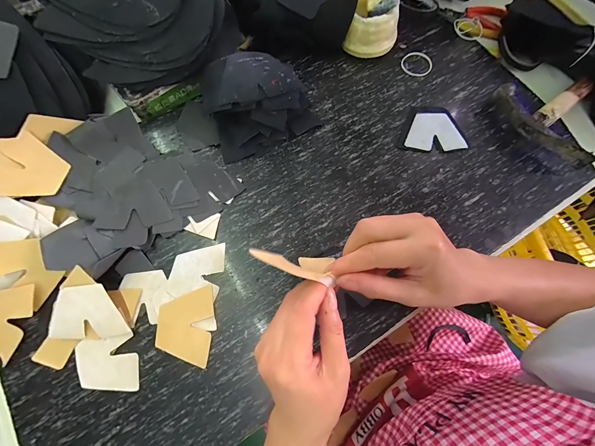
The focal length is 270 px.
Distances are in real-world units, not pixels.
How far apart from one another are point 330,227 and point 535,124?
292mm

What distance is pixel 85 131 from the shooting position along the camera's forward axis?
330mm

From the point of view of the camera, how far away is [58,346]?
0.915 ft

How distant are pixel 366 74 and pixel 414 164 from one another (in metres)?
0.16

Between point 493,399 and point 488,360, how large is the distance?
173mm

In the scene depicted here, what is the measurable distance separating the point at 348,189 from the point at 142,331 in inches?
11.40

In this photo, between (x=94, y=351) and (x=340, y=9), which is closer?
(x=94, y=351)

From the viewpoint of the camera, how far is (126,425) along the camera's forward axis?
26.5 cm

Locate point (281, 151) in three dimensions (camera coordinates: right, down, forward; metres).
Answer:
(-0.022, -0.096, 0.358)

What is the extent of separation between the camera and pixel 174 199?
0.32 metres

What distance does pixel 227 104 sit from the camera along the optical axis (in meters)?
0.31

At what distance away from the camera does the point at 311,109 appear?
0.38 meters

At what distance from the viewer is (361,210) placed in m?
0.33

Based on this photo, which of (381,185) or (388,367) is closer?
(381,185)

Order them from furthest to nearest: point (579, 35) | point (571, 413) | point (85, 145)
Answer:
point (579, 35) → point (85, 145) → point (571, 413)

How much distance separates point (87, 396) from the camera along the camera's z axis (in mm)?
270

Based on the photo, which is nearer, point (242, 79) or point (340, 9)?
point (242, 79)

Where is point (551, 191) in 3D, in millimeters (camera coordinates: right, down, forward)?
(331, -40, 347)

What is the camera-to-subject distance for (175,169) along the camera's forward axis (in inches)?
13.03

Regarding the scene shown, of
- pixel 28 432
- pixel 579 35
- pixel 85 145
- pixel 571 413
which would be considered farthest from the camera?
pixel 579 35

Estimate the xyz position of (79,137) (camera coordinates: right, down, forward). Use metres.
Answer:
(-0.269, -0.105, 0.329)

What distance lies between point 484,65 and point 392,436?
511 mm

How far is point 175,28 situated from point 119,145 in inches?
6.22
